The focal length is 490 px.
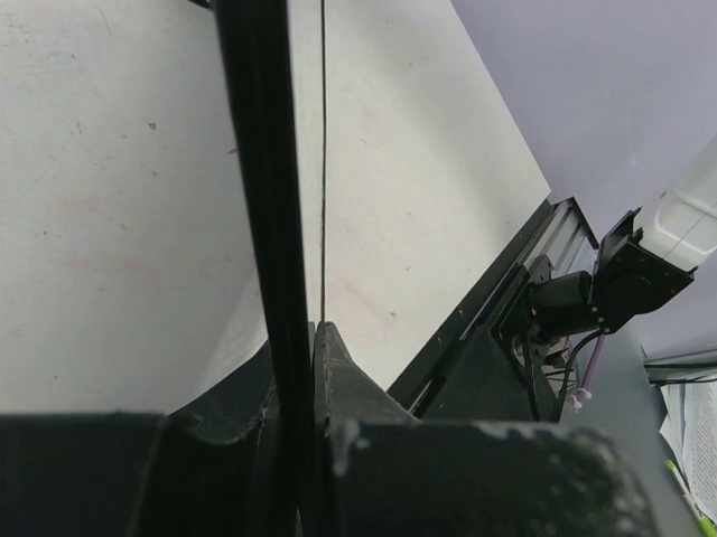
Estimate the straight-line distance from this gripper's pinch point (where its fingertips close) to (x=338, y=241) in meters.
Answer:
0.213

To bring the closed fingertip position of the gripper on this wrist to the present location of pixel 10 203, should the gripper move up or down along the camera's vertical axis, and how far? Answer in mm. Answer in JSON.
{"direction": "up", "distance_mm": 48}

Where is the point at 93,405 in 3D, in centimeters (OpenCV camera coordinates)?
(-11.7, 6.1, 20.5)

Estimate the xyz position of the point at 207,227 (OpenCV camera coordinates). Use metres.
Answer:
(-0.088, -0.024, 0.279)

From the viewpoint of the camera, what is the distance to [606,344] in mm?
687

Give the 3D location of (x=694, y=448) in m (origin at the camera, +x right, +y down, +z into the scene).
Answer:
(0.516, 0.278, 0.771)

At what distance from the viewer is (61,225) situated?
0.720ft

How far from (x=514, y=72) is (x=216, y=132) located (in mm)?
572

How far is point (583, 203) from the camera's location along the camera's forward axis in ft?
2.526

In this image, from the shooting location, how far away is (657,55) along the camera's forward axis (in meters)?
0.646

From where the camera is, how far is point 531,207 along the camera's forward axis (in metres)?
0.657

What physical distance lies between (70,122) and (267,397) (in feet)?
0.738

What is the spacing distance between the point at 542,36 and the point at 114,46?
61.7cm

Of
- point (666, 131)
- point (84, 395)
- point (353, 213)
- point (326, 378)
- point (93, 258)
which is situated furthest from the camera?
point (666, 131)

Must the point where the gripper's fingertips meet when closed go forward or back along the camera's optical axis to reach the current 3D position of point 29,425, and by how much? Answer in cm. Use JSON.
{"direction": "back", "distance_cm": 11.7}

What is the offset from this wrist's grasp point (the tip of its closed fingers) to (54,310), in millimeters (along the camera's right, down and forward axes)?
(-120, 0, 57)

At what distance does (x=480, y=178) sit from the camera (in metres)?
0.569

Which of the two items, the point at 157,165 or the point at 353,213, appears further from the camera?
the point at 353,213

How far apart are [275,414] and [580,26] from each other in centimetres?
75.8

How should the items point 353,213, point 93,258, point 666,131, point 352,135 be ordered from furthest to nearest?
point 666,131
point 352,135
point 353,213
point 93,258

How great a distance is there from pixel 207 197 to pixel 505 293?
345 millimetres

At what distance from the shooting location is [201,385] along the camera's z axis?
0.802 ft

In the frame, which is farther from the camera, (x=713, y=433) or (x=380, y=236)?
(x=713, y=433)

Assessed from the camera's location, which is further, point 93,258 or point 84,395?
point 93,258

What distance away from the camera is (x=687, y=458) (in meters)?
0.742

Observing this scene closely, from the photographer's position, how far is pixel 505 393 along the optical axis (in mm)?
450

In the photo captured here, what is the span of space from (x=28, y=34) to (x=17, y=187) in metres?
0.089
